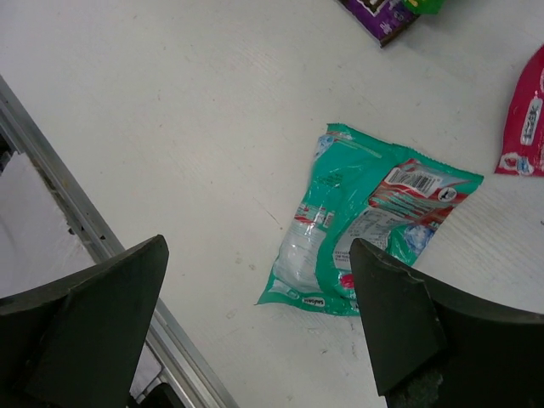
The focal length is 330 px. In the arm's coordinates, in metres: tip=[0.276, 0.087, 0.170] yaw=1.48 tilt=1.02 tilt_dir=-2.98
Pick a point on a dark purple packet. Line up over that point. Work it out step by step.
Dark purple packet: at (386, 17)
Spot straight below the gripper: (319, 242)
Offset right in the image: about 0.053 m
Offset up in the image: about 0.184 m
Image right, in the arm's axes = (cos(yaw), sin(yaw)) = (cos(1.48), sin(1.48)) = (0.091, 0.996)
Image up, in the arm's axes = (-sin(yaw), cos(yaw)) = (-0.996, 0.091)
Move = offset right * image right + offset up * image up = 0.053 * (0.091, 0.996) + 0.184 * (-0.996, 0.091) = (-0.178, 0.070) m
Target = tip + move = (0.276, 0.087) + (-0.178, 0.070) = (0.098, 0.157) m
Length of the move = sqrt((-0.178)^2 + 0.070^2) = 0.191 m
Already lined up (within 0.02 m)? 0.191 >= 0.02, so no
